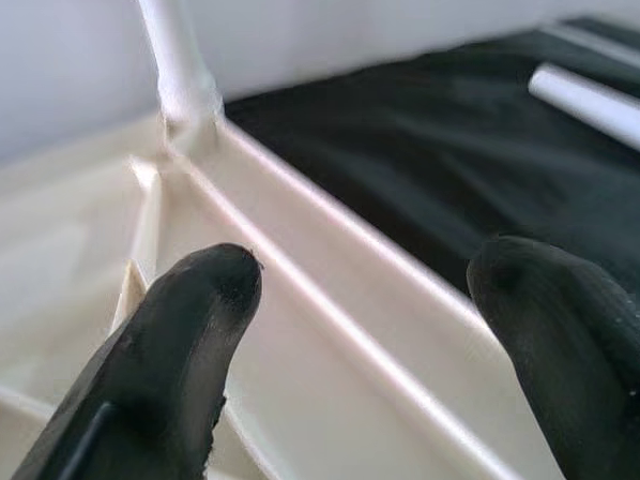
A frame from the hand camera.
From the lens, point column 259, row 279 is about 101 mm away.
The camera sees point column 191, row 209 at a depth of 321 mm.
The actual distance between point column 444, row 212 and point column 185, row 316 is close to 304 mm.
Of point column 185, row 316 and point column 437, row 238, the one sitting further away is point column 437, row 238.
